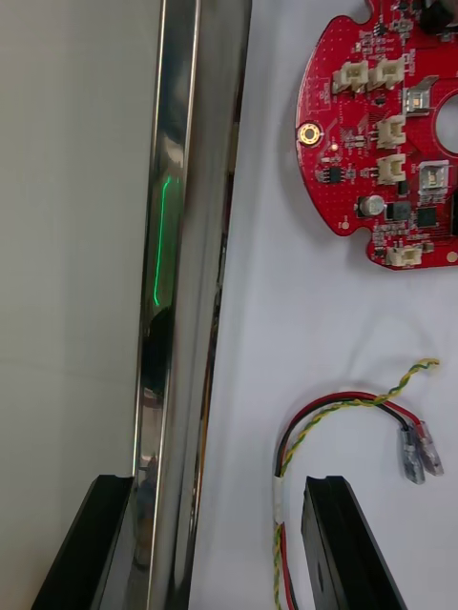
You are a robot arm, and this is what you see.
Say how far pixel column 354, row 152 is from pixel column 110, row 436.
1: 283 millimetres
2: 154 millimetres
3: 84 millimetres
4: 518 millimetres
2
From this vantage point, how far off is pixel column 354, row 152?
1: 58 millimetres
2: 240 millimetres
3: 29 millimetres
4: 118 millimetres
4
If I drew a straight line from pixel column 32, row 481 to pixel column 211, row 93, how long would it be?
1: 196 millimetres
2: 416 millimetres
1
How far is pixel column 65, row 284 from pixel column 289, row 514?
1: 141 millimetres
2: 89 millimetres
1
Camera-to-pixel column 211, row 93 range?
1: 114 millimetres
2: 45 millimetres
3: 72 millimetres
1
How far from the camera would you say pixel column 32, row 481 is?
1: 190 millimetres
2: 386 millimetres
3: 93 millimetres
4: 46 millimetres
1
